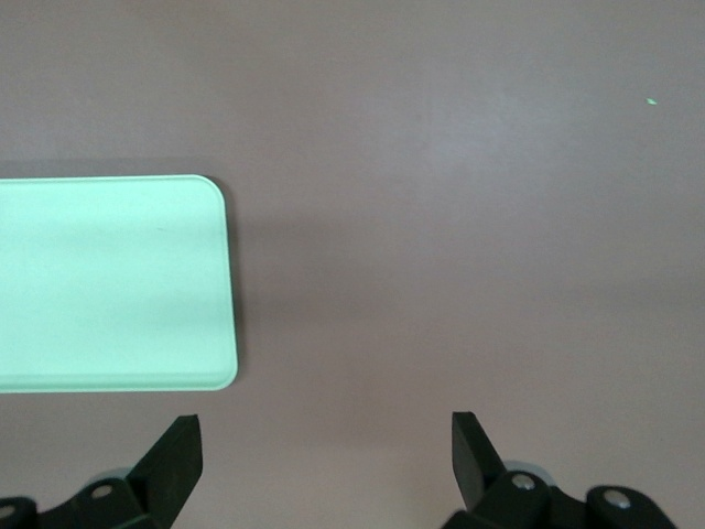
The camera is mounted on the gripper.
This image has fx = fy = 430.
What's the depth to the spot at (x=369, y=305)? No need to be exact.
Approx. 52 centimeters.

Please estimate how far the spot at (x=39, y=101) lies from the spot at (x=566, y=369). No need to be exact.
Approx. 70 centimeters.

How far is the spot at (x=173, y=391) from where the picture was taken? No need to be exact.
Approx. 55 centimeters.

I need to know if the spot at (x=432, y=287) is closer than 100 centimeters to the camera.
Yep.

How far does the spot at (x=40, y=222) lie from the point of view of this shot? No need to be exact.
Approx. 50 centimeters.

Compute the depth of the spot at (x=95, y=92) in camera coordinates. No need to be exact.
Approx. 47 centimeters.

